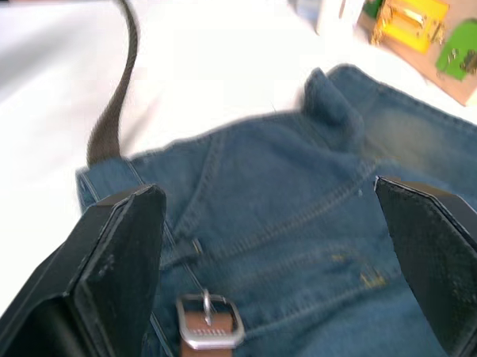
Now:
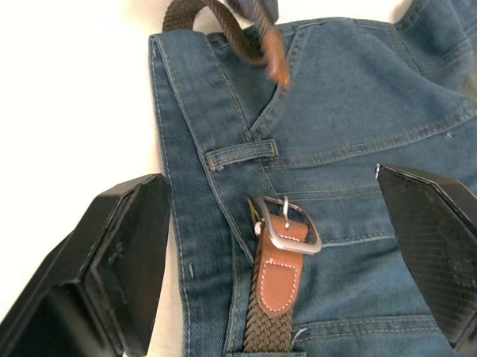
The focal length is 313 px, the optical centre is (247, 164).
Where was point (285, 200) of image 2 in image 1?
[205, 294]
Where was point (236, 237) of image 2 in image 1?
[162, 344]
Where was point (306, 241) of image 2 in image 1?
[232, 331]
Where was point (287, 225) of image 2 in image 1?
[207, 320]
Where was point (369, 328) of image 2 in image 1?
out of view
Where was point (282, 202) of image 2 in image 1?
[203, 296]
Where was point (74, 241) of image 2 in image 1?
on the gripper
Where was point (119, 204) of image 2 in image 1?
on the gripper
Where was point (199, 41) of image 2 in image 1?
[121, 165]
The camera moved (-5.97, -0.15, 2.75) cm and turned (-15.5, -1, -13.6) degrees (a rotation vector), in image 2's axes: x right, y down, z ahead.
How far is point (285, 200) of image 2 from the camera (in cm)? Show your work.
Match in image 1: (205, 294)
Lens distortion: small
Corrected for the turn = (205, 294) rotated by (15.5, 1, 13.6) degrees = (195, 192)
Parallax in x = 195 − 285 = -90 px
Pixels from centre = 195 − 247 = -52 px
Depth = (focal length × move right − pixels from centre × move ahead) ÷ parallax = (313 × (-5.97) − (-52) × 2.75) ÷ (-90) = (-1868.61 − (-143)) ÷ (-90) = -1725.61 ÷ (-90) = 19.2 cm
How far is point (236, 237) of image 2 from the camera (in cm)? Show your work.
Match in image 1: (162, 344)
Lens distortion: small
Corrected for the turn = (162, 344) rotated by (15.5, 1, 13.6) degrees = (149, 224)
Parallax in x = 149 − 236 = -87 px
Pixels from centre = 149 − 247 = -98 px
Depth = (focal length × move right − pixels from centre × move ahead) ÷ parallax = (313 × (-5.97) − (-98) × 2.75) ÷ (-87) = (-1868.61 − (-269.5)) ÷ (-87) = -1599.11 ÷ (-87) = 18.4 cm
